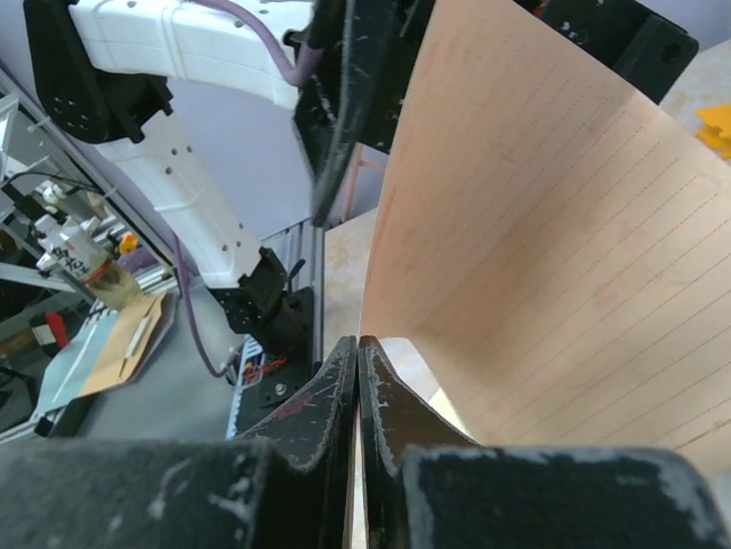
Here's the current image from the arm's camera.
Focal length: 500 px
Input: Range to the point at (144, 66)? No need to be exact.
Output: From the lens, the point at (144, 66) is about 15 inches away.
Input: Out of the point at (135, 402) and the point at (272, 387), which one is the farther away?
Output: From the camera's viewpoint, the farther of the point at (135, 402) and the point at (272, 387) is the point at (135, 402).
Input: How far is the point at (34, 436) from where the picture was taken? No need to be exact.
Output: From where the picture was taken, the point at (34, 436) is about 31 inches away.
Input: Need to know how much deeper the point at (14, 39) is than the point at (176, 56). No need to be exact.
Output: The front-to-back separation from the point at (176, 56) back to the point at (14, 39) is 13 inches.
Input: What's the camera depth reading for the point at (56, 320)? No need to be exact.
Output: The range from the camera to the point at (56, 320) is 38 inches.
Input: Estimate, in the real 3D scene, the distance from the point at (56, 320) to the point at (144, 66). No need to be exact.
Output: The point at (56, 320) and the point at (144, 66) are 30 inches apart.
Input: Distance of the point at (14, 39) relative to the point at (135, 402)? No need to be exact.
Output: The Euclidean distance from the point at (135, 402) to the point at (14, 39) measures 21 inches.
